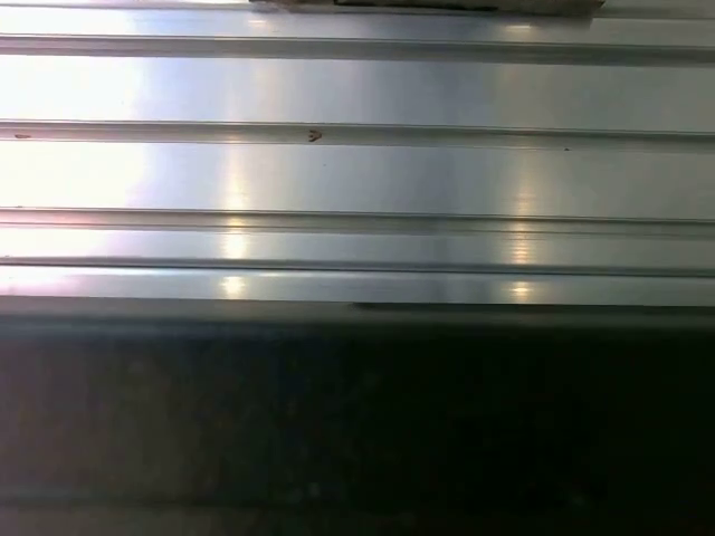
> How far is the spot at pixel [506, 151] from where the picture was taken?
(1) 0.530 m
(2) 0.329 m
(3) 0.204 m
(3) 0.204 m
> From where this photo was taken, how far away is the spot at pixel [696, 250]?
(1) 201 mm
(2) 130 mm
(1) 201 mm
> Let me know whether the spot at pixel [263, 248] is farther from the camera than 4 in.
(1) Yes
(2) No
(1) Yes
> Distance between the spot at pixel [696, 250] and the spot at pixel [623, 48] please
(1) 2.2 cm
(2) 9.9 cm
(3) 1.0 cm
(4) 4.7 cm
(2) 9.9 cm
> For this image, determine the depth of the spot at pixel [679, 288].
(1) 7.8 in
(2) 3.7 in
(1) 7.8 in
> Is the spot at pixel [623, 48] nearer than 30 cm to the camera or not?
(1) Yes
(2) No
(1) Yes
